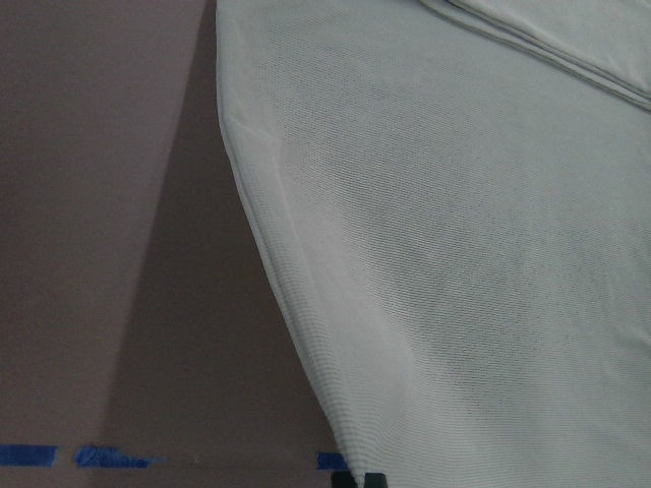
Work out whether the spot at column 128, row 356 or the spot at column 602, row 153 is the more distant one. spot at column 602, row 153
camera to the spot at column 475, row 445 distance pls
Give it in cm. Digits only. 33.9
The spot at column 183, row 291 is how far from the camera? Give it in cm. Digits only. 27.7
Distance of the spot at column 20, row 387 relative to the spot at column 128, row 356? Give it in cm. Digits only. 5.2
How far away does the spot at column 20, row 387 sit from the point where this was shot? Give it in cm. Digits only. 23.8
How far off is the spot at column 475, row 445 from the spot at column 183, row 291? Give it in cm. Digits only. 23.2
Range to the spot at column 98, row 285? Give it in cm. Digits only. 25.9
